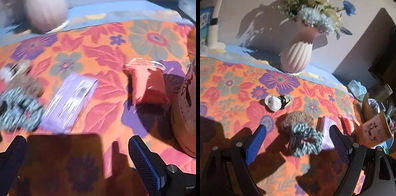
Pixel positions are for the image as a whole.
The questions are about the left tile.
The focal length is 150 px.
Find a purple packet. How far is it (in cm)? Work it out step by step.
Position in the image: (71, 103)
Endpoints: (51, 131), (85, 76)
Apparent size = sqrt((85 - 51)^2 + (131 - 76)^2) = 65 px
Actual size: about 8.2 cm
Distance = focal length * actual size / apparent size = 150 * 8.2 / 65 = 18.9 cm
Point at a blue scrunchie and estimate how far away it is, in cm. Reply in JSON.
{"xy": [17, 111], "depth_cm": 18.5}
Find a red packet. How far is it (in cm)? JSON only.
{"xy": [148, 83], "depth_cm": 15.3}
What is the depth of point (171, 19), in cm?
24.0
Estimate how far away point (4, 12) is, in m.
0.417
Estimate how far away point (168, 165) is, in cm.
6.9
